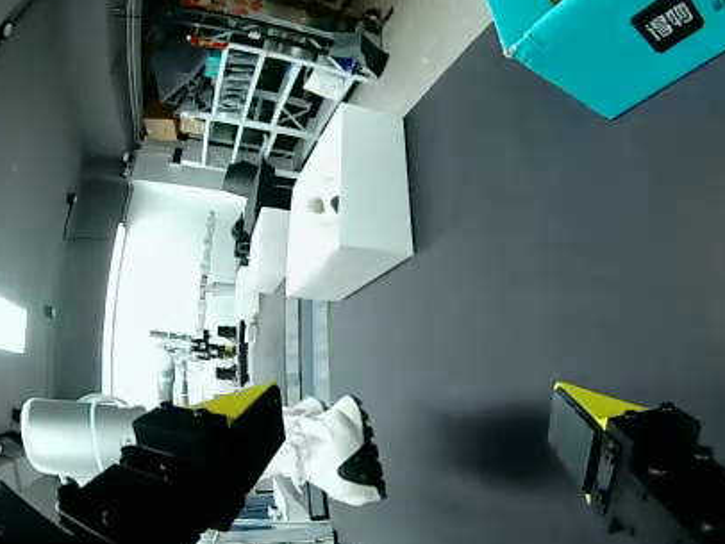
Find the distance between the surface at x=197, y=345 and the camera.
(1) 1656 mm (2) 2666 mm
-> (1) 1656 mm
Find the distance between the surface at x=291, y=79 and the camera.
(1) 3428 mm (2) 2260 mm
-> (1) 3428 mm
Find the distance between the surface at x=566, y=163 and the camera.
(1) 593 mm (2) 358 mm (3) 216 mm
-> (2) 358 mm
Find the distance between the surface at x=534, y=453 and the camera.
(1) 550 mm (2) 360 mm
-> (2) 360 mm
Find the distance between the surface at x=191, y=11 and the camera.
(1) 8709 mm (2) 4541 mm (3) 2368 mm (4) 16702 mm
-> (3) 2368 mm
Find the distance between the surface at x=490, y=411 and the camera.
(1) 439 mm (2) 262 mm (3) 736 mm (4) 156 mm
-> (1) 439 mm
